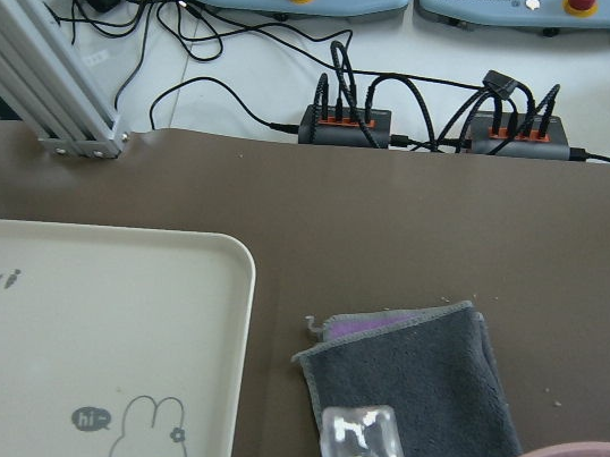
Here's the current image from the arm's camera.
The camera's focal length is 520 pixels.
Q1. Quick one: depth of the spot at 559,157 in inches?
A1. Around 19.7 inches.

Q2. Camera distance of the spot at 520,242 in inches?
A2. Around 15.5 inches.

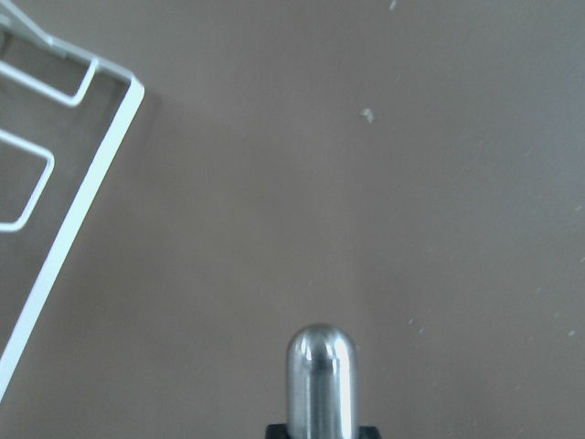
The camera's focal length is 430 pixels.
Q3. Quick one: depth of the spot at 433,358 in inches?
A3. Around 8.8 inches.

Q4. Camera distance of the spot at 53,193 in inches?
A4. Around 9.5 inches.

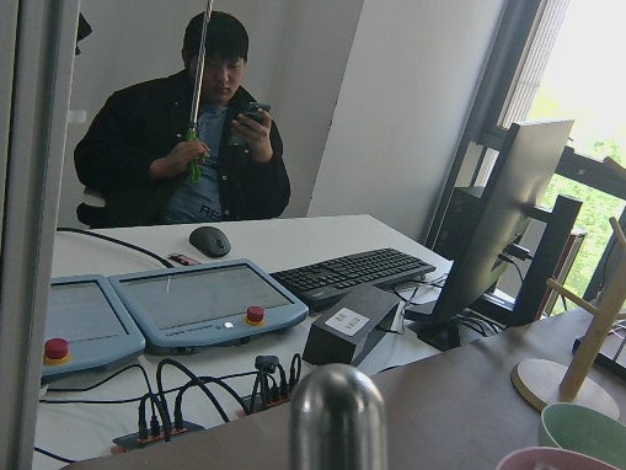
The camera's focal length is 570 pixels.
Q5. Quick one: depth of the spot at 349,170 in inches?
A5. Around 96.6 inches.

Q6. Camera distance of the spot at 332,332 in inches?
A6. Around 35.4 inches.

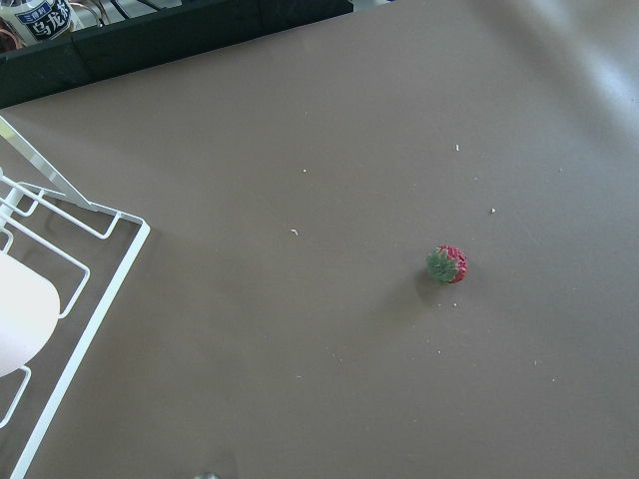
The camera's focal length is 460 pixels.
Q7. Quick one: depth of the spot at 231,151 in inches?
A7. Around 17.5 inches.

Q8. Camera distance of the spot at 275,164 in inches?
A8. Around 17.2 inches.

